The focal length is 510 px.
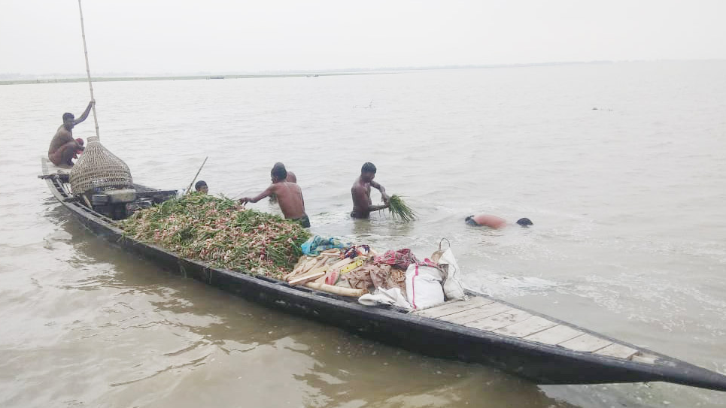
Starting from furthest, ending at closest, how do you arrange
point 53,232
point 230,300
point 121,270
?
point 53,232 > point 121,270 > point 230,300

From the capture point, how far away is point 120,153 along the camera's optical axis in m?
17.4

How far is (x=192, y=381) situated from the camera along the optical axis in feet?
13.1

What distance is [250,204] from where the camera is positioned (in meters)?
10.0

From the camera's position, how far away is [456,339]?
3625mm

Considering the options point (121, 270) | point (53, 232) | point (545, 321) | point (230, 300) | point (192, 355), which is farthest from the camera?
point (53, 232)

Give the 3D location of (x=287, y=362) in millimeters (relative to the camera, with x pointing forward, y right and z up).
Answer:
(4239, -634, -1326)

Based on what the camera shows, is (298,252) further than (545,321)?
Yes

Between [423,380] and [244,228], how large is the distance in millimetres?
2660

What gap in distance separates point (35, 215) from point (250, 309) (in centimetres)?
667

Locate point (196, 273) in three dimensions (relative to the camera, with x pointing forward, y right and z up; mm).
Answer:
(5416, -1776, -741)

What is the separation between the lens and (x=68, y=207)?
7.87m

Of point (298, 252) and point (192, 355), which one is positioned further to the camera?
point (298, 252)

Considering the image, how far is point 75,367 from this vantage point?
4.23 m

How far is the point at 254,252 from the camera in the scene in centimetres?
516

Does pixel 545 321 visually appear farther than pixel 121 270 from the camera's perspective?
No

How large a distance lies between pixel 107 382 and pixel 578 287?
4.85 m

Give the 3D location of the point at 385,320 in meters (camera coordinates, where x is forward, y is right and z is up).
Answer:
(3.94, 0.17, -0.90)

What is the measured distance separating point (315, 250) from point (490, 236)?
355 cm

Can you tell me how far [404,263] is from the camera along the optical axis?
4.58 m

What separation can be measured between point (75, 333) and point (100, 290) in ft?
3.42

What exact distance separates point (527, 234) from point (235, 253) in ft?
15.5

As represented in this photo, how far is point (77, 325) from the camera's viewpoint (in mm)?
4971
